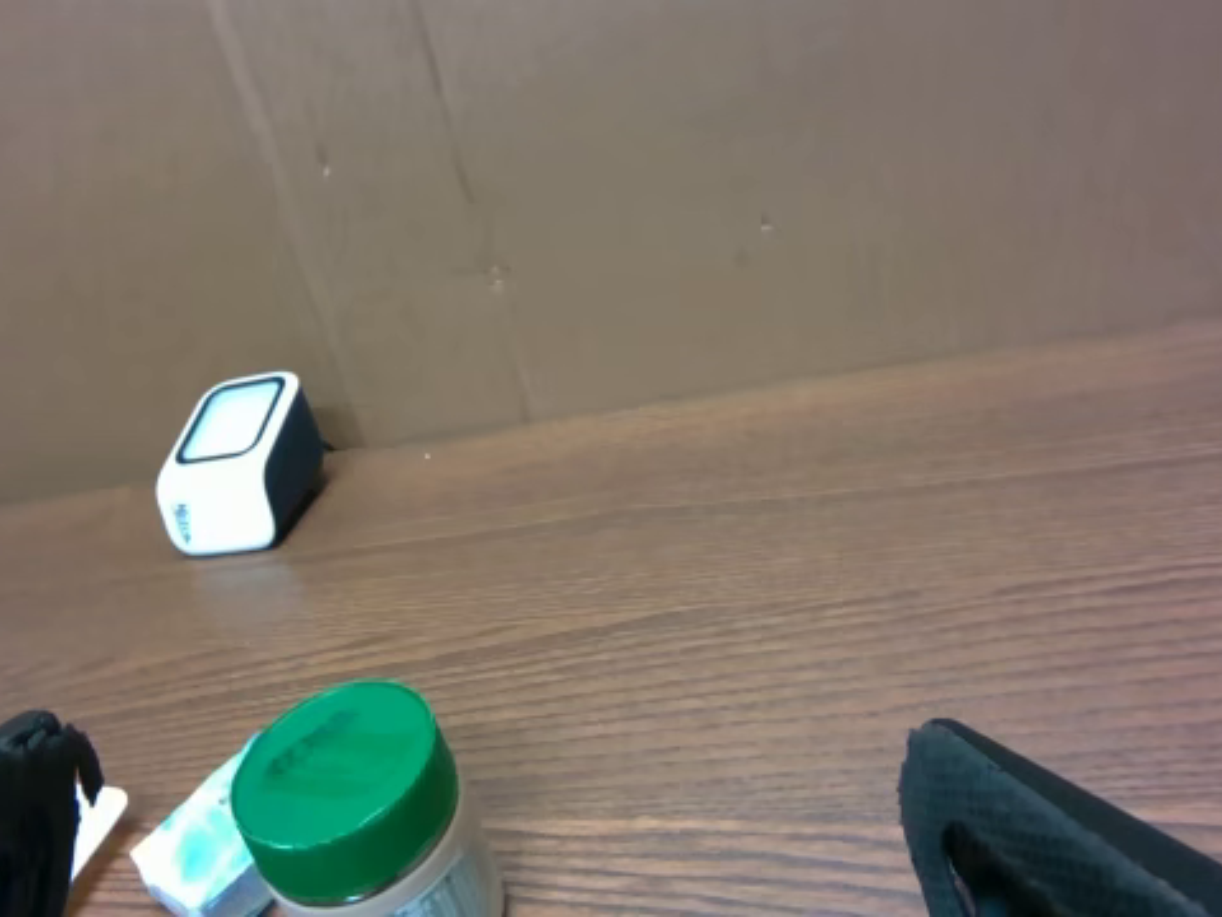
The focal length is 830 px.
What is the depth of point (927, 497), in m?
0.436
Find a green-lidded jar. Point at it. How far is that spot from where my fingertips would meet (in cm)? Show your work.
Where the fingertips would meet: at (507, 758), depth ≈ 9.5 cm
Green-lidded jar: at (355, 818), depth ≈ 22.8 cm
Ahead = object depth - fingertip depth = 22.8 - 9.5 = 13.3 cm
Right of the fingertips ≈ -4.2 cm
Down from the fingertips ≈ 6.6 cm
Total distance = sqrt(ahead^2 + right^2 + down^2) = sqrt(13.3^2 + (-4.2)^2 + 6.6^2) = 15.4 cm
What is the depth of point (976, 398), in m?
0.516
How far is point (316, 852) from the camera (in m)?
0.223
